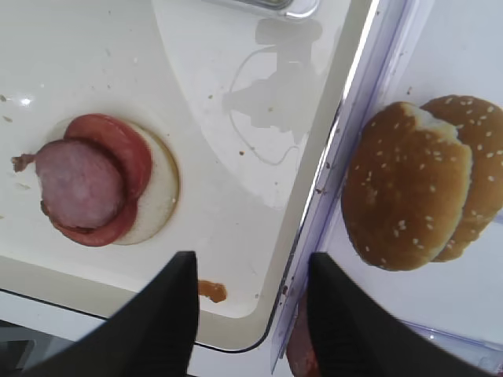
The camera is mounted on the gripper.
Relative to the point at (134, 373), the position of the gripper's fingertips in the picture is higher.
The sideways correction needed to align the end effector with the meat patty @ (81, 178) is 101 mm left.
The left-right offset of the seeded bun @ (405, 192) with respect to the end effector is 65 mm right.
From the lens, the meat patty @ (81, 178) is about 227 mm away.
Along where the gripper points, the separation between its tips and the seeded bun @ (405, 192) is 51 mm.
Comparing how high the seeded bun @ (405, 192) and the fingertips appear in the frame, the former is higher.
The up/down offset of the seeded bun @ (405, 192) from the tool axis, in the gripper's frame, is 8 mm up.
